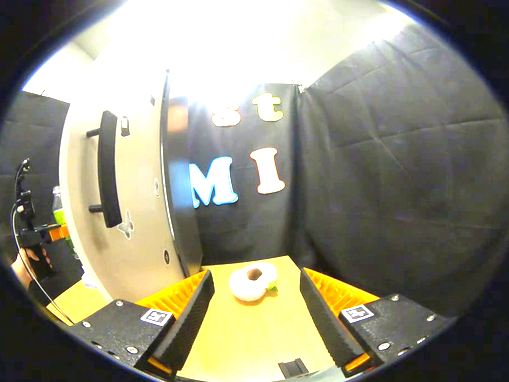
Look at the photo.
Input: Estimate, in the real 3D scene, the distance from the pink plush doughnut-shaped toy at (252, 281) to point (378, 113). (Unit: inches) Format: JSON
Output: {"value_in": 36}
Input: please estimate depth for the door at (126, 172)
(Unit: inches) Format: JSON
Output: {"value_in": 9}
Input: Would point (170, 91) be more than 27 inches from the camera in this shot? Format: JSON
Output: {"value": false}
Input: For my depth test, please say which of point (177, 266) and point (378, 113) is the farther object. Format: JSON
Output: {"value": "point (378, 113)"}
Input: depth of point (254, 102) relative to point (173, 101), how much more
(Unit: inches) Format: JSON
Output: {"value_in": 25}
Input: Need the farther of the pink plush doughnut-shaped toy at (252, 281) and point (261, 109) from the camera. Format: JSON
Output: {"value": "point (261, 109)"}
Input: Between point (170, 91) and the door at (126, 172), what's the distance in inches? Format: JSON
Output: {"value_in": 14}
